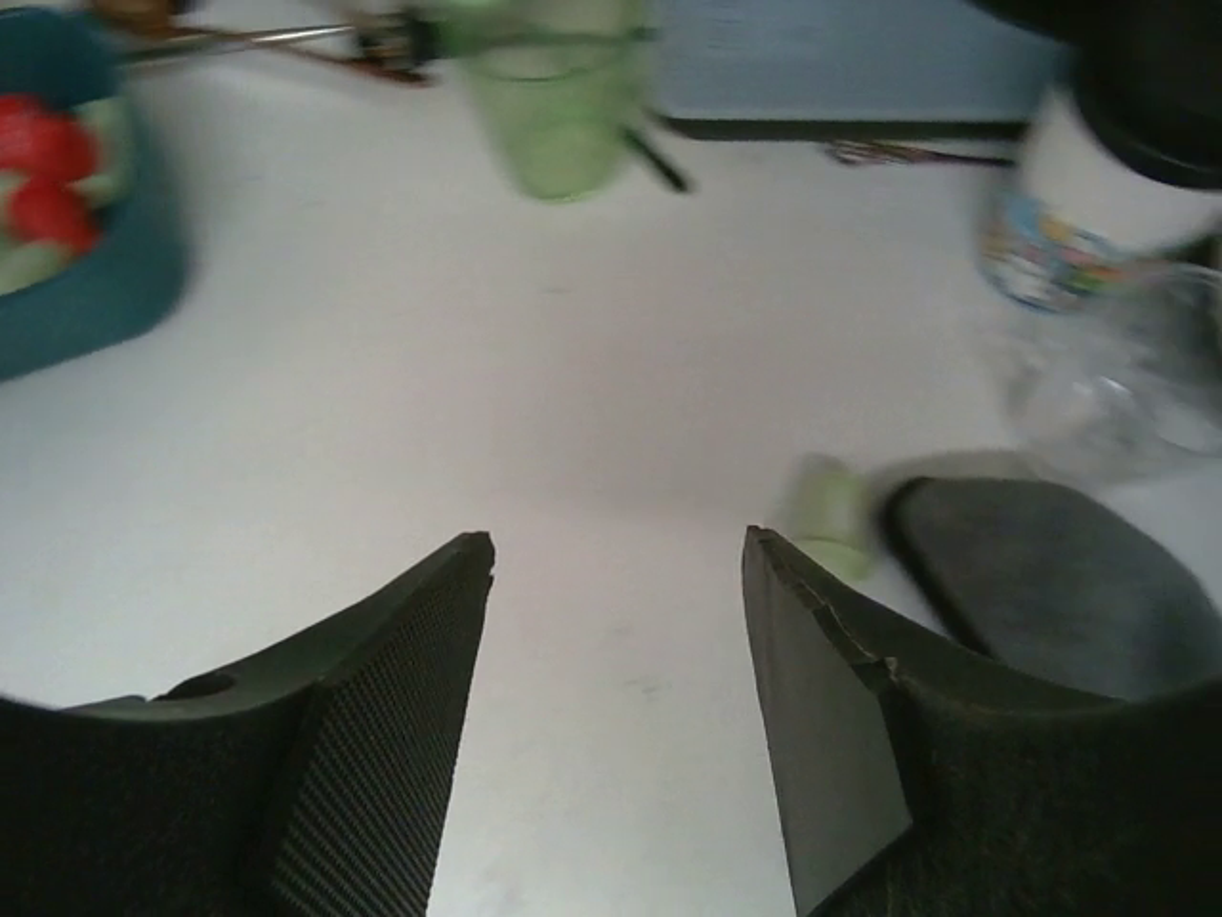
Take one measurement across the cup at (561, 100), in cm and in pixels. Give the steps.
True size ≈ 7.0 cm
Edge pixels: (476, 100), (634, 100)
Size in pixels = 634 − 476 = 158 px
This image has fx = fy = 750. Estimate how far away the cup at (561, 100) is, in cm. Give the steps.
Depth = focal length × true size ÷ size in pixels = 750 × 7.0 ÷ 158 = 33.2 cm
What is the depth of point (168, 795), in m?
0.051
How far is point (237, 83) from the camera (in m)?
0.411
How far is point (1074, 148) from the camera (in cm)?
26.7
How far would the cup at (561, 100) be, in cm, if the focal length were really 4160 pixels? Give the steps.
Depth = focal length × true size ÷ size in pixels = 4160 × 7.0 ÷ 158 = 184.3 cm
